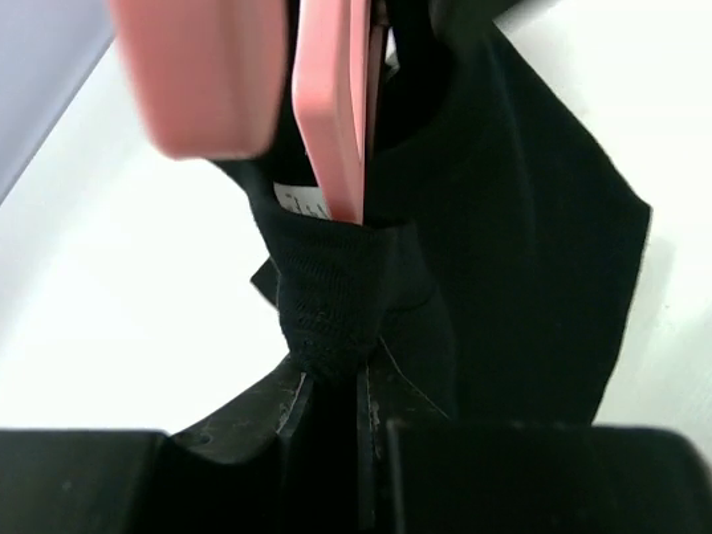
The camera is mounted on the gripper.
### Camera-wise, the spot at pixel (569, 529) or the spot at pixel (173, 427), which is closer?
The spot at pixel (569, 529).

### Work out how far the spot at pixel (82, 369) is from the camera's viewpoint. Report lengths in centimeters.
50.4 cm.

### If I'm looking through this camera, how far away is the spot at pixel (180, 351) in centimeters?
47.0 cm.

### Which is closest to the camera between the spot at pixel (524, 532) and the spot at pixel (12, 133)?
The spot at pixel (524, 532).

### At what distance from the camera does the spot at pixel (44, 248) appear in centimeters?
55.7 cm.

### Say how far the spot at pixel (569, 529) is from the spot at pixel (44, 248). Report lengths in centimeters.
63.1 cm.

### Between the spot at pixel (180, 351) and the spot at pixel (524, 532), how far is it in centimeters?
47.2 cm.

